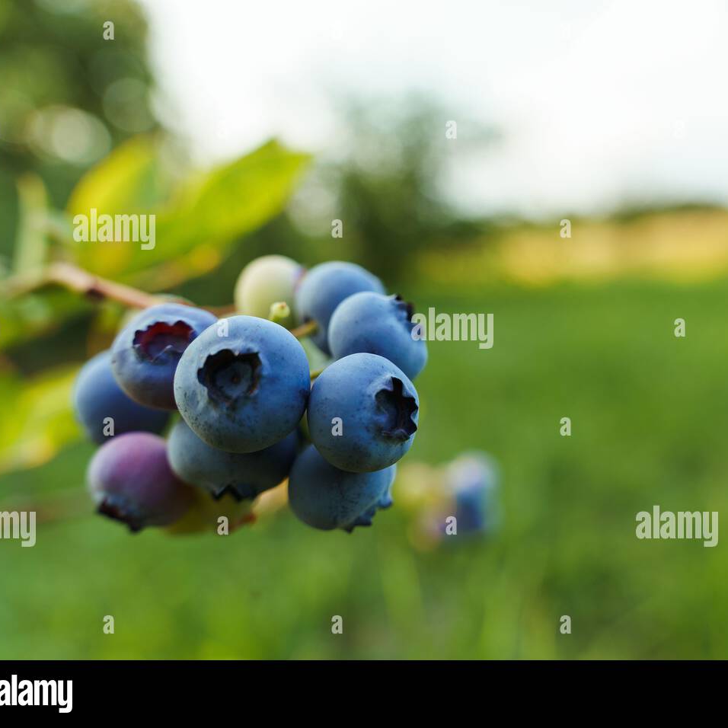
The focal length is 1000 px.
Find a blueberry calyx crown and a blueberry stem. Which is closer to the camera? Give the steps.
Blueberry calyx crown: pixel (397, 411), depth ≈ 11.4 cm
Blueberry stem: pixel (94, 286), depth ≈ 13.5 cm
Compare the depths: 11.4 < 13.5
Closer: blueberry calyx crown
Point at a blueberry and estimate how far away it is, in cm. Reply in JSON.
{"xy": [243, 384], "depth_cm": 11.1}
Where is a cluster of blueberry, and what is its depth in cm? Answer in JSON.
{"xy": [255, 401], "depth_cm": 11.1}
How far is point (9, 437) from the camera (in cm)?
17.5
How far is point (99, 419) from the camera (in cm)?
13.5
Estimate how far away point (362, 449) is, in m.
0.11
